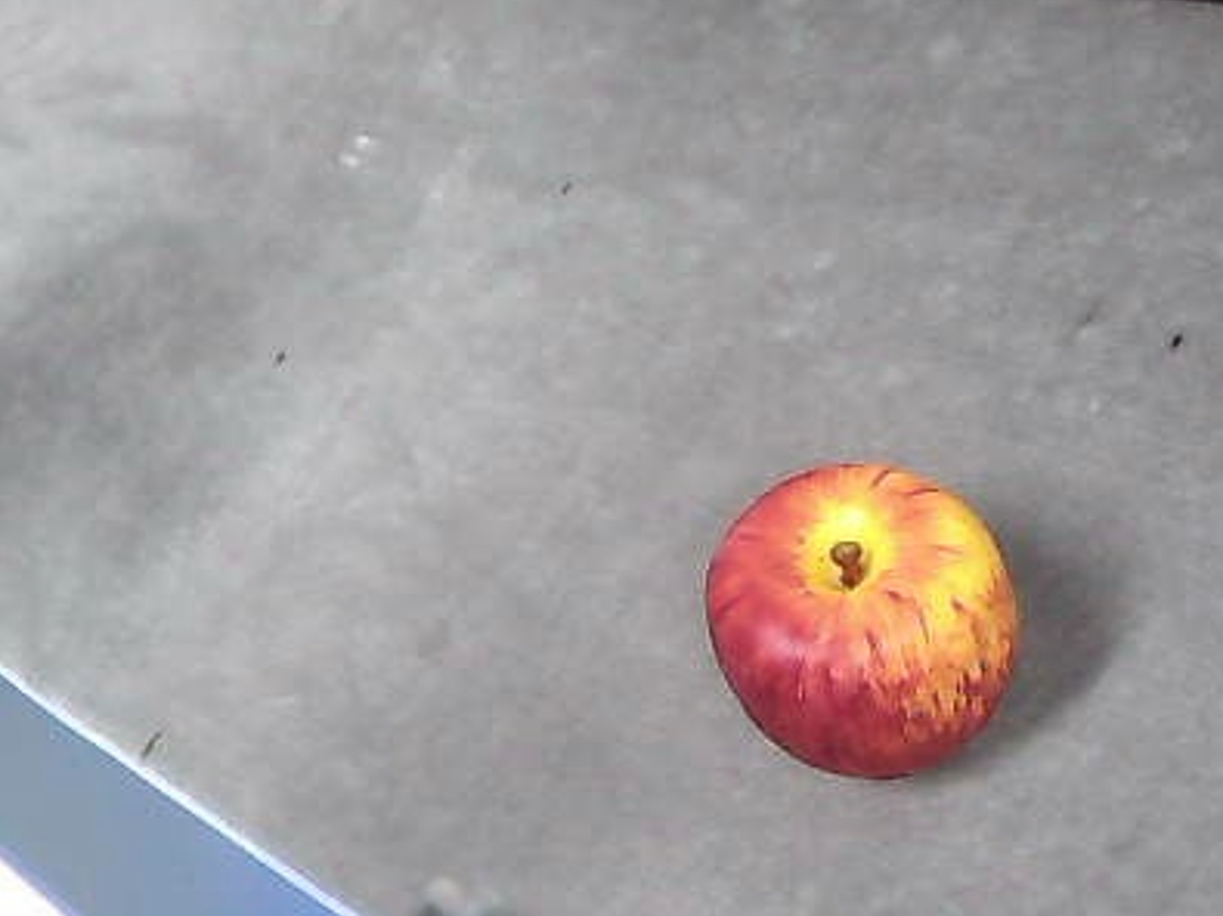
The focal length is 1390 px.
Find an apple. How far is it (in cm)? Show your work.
Pixel: (859, 592)
Endpoints: (862, 465), (862, 775)
Size in the image = 775 - 465 = 310 px
True size ≈ 7.3 cm
Distance = focal length · true size / size in the image = 1390 · 7.3 / 310 = 32.7 cm
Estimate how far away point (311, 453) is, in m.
0.50
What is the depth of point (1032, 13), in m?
0.45
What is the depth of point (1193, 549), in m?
0.35
